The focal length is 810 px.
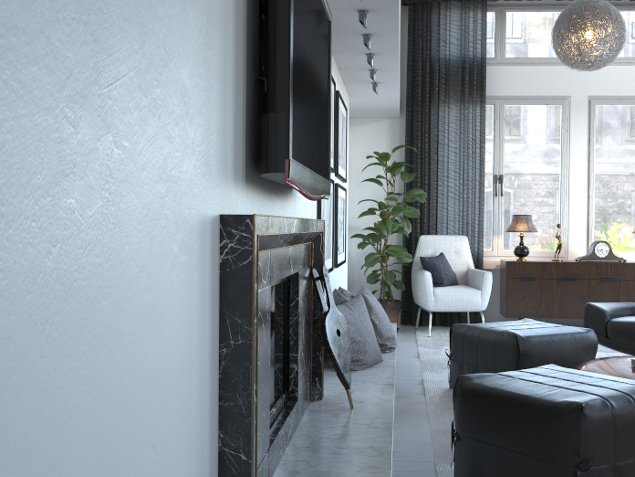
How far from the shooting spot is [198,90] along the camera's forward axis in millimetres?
1619

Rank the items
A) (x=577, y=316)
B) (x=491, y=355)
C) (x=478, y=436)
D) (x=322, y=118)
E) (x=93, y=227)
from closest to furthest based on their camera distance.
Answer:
1. (x=93, y=227)
2. (x=478, y=436)
3. (x=322, y=118)
4. (x=491, y=355)
5. (x=577, y=316)

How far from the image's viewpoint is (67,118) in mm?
994

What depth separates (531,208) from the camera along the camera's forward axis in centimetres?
727

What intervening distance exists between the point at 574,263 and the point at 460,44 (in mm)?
2171

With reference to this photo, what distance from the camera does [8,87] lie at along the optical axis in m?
0.85

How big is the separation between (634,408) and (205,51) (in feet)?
5.70

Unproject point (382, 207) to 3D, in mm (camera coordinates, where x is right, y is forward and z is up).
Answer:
(534, 6576, 249)

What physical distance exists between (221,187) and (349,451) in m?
1.20

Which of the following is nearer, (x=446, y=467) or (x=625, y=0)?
(x=446, y=467)

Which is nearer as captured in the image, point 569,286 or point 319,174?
point 319,174

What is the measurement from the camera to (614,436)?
2.44 metres

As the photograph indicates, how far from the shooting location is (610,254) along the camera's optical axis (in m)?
6.79

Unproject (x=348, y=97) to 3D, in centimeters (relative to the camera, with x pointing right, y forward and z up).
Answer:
(24, 622, 108)

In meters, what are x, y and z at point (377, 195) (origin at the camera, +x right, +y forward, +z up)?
(0.55, 7.39, 0.40)

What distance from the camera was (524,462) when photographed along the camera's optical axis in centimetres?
251

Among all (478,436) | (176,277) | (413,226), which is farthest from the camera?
(413,226)

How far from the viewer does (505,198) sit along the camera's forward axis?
23.9 ft

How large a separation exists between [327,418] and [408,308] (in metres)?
4.24

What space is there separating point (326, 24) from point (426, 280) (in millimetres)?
3780

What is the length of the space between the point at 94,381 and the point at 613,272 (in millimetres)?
6269

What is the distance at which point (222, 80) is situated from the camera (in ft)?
6.00

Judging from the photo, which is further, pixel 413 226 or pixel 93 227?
pixel 413 226
